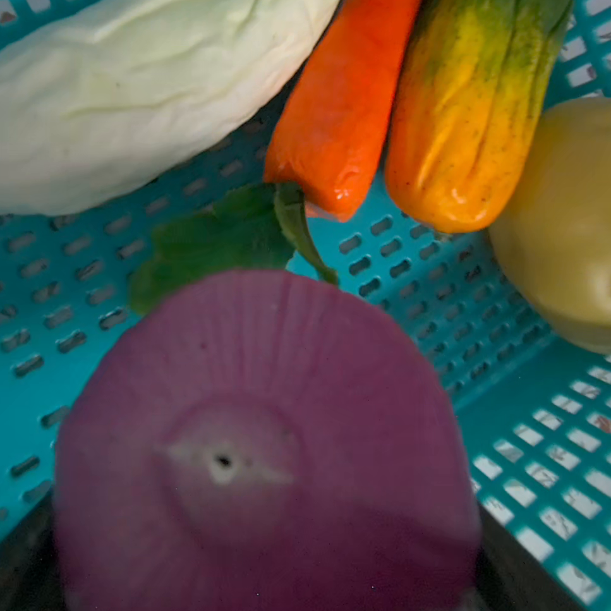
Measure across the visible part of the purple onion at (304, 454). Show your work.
True span ≈ 6.6 cm
Edge pixels: (56, 454), (465, 454)
Span in the image = 465 - 56 = 409 px
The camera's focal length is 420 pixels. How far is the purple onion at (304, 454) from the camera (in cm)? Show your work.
Distance from the camera = focal length * true span / span in the image = 420 * 6.6 / 409 = 6.8 cm
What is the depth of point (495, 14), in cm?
13.1
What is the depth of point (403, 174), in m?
0.141
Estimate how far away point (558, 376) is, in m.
0.177
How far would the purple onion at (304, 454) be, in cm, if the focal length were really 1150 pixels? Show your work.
Distance from the camera = focal length * true span / span in the image = 1150 * 6.6 / 409 = 18.6 cm
